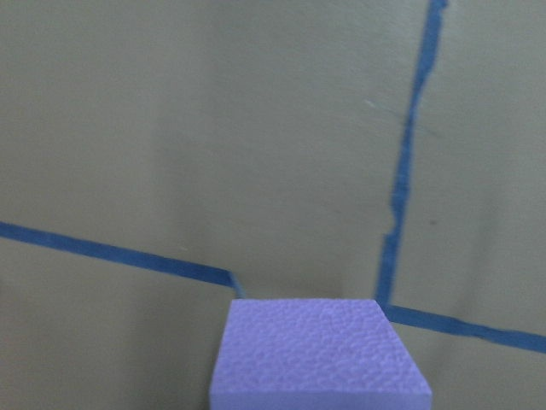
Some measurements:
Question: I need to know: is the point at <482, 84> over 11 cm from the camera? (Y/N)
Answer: Y.

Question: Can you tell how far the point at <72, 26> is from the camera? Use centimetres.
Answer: 24.6 cm.

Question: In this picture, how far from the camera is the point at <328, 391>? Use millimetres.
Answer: 140 mm.

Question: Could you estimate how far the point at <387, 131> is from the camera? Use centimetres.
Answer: 23.1 cm.

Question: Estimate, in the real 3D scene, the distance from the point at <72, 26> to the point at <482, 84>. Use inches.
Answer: 9.8 in.

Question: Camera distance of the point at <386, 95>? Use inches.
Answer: 9.1 in.

